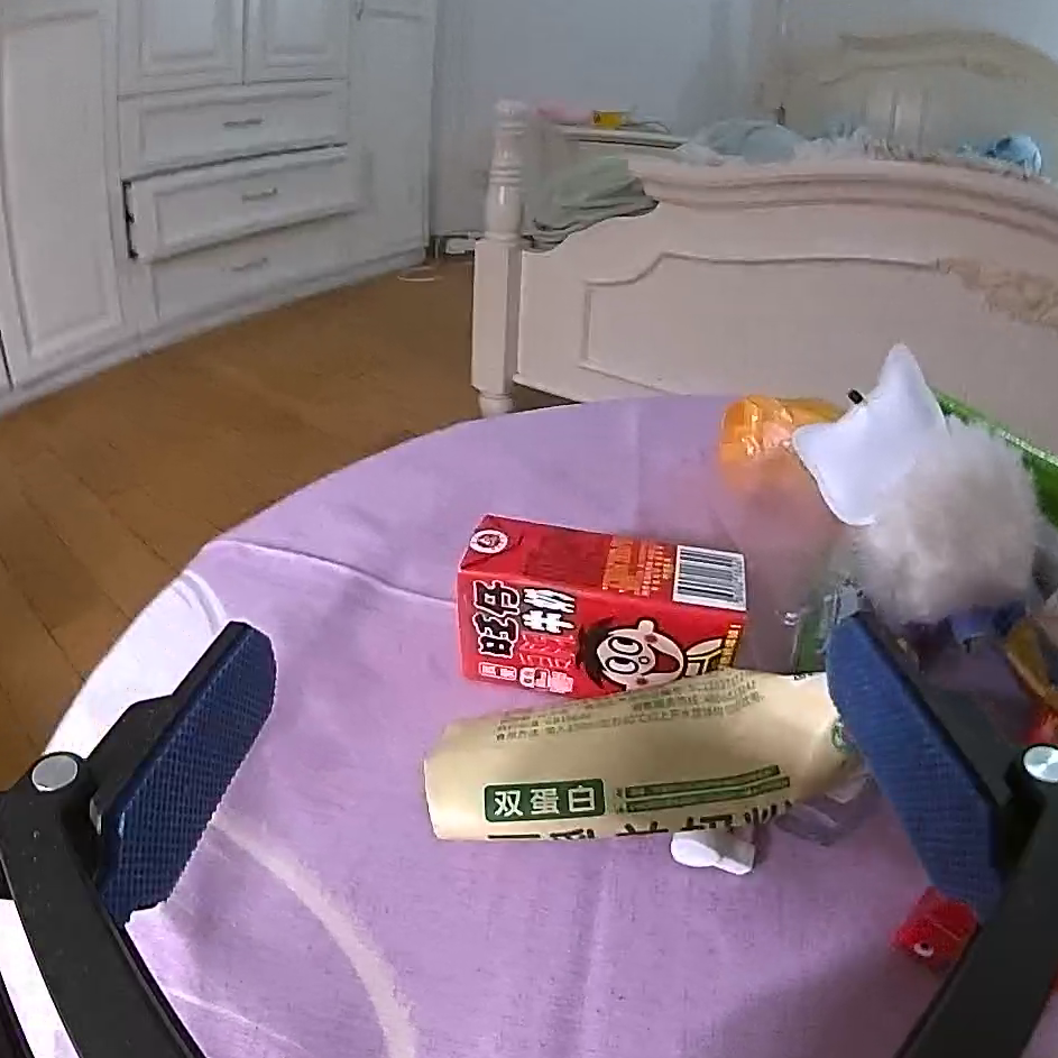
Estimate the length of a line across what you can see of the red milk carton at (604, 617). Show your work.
True size ≈ 9.3 cm
Edge pixels: (455, 595), (744, 638)
Apparent size = √((744 − 455)² + (638 − 595)²) = 292 px
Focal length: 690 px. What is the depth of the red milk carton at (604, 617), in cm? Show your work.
Distance from the camera = focal length × true size / apparent size = 690 × 9.3 / 292 = 22.0 cm
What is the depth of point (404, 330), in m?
2.12
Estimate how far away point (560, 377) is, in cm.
140.9
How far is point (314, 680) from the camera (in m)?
0.22
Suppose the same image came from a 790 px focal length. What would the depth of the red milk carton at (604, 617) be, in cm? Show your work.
Distance from the camera = focal length × true size / apparent size = 790 × 9.3 / 292 = 25.2 cm
